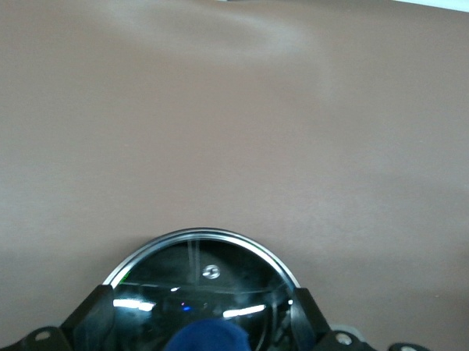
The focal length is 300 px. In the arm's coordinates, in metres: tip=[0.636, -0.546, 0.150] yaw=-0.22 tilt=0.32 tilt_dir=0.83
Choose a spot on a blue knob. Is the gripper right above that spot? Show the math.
Blue knob: at (206, 349)
Spot straight below the gripper: (193, 285)
Offset right in the picture: about 0.003 m
Offset up in the picture: about -0.028 m
Picture right, in the arm's axes = (cos(yaw), sin(yaw)) = (cos(-0.22), sin(-0.22)) = (0.976, -0.218)
Picture up, in the arm's axes = (-sin(yaw), cos(yaw)) = (0.218, 0.976)
Move = offset right * picture right + offset up * picture up = 0.003 * (0.976, -0.218) + (-0.028) * (0.218, 0.976) = (-0.003, -0.028) m
Goal = tip + move = (0.636, -0.546) + (-0.003, -0.028) = (0.633, -0.574) m
Distance to move = sqrt((-0.003)^2 + (-0.028)^2) = 0.028 m
Lined up (within 0.02 m)? 0.028 >= 0.02, so no
